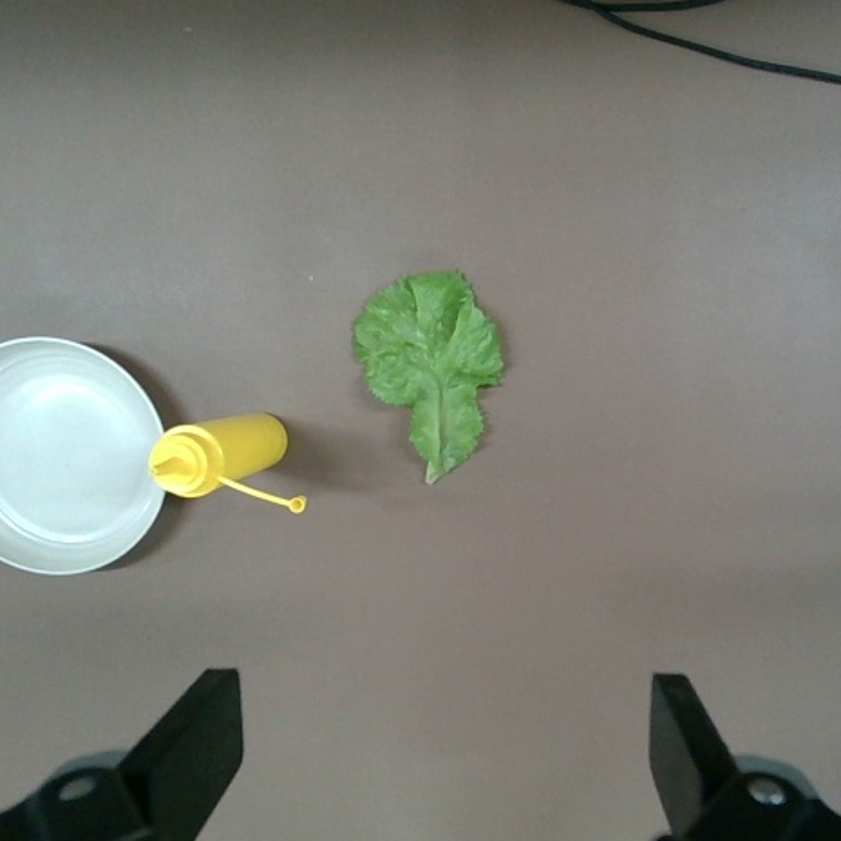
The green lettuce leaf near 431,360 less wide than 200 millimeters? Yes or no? yes
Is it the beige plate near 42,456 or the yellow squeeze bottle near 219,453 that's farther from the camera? beige plate
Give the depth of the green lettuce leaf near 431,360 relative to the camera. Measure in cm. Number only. 56.9
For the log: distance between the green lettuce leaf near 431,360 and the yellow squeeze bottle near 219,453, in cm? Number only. 18.4
